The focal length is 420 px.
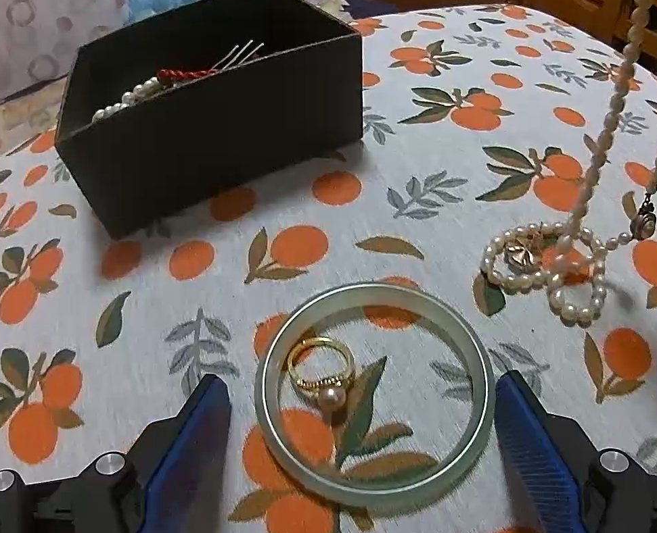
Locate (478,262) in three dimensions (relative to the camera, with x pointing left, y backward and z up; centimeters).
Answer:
(-5.6, -14.8, 0.2)

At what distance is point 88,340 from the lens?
14.0 cm

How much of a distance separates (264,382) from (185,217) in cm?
8.8

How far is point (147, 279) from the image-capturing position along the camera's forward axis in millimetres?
155

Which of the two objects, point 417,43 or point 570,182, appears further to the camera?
point 417,43

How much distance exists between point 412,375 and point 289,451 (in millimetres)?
44

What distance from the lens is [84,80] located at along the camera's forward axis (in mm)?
191

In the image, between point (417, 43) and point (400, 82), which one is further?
point (417, 43)

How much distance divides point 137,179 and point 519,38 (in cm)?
30.2

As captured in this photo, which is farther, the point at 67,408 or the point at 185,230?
the point at 185,230

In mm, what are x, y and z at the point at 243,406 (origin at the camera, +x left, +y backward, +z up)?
(27, -122, -43)

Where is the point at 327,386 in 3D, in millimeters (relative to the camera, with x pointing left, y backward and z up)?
(1, -114, -34)

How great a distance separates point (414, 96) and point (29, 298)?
22.5cm

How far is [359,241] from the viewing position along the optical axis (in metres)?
0.158

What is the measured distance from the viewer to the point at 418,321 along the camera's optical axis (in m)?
0.135

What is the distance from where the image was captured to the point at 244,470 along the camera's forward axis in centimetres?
11.0

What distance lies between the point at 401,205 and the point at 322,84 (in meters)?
0.060

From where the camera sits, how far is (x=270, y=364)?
0.412ft

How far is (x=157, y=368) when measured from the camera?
132mm

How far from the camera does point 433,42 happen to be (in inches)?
10.52

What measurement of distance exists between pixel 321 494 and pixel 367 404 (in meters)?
0.031

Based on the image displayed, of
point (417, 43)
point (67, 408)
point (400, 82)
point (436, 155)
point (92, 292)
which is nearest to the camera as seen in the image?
point (67, 408)

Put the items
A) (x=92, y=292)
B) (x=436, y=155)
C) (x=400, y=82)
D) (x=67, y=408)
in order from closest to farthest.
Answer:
(x=67, y=408) < (x=92, y=292) < (x=436, y=155) < (x=400, y=82)
